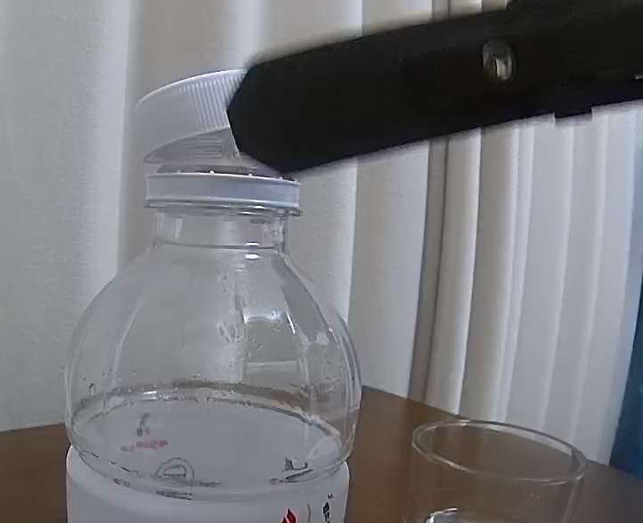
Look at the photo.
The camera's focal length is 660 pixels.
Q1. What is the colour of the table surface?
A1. Brown

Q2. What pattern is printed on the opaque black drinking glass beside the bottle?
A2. The glass is clear, not black.

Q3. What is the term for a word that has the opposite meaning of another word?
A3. Such a word is called an antonym.

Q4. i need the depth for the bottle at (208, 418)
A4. 10.8 centimeters.

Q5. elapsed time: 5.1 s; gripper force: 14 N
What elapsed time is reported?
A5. The reported elapsed time is 5.1 s.

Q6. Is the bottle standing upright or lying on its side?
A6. The bottle is standing upright.

